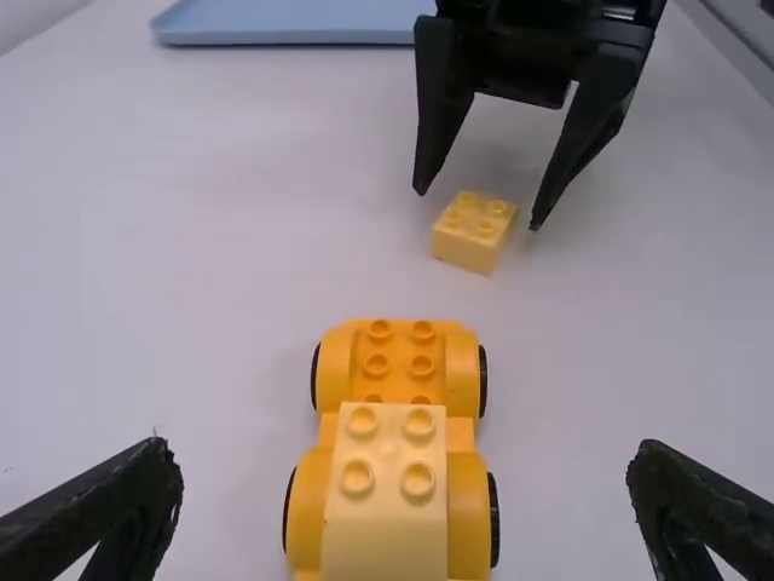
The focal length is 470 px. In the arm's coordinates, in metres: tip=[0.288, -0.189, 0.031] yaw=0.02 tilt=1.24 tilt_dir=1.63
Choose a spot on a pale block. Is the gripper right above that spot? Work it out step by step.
Pale block: at (387, 519)
Going straight down, the gripper lands at: (412, 526)
Gap right in the picture ≈ -0.006 m
Gap up in the picture ≈ 0.002 m
Picture right, in the arm's axes = (cos(yaw), sin(yaw)) = (cos(0.02), sin(0.02)) = (1.000, 0.020)
Picture up, in the arm's axes = (-sin(yaw), cos(yaw)) = (-0.020, 1.000)
Move = gap right * picture right + gap up * picture up = -0.006 * (1.000, 0.020) + 0.002 * (-0.020, 1.000) = (-0.006, 0.002) m
Goal = tip + move = (0.288, -0.189) + (-0.006, 0.002) = (0.282, -0.187) m
Length of the move = sqrt((-0.006)^2 + 0.002^2) = 0.006 m
Lined up (within 0.02 m)? 0.006 < 0.02, so yes
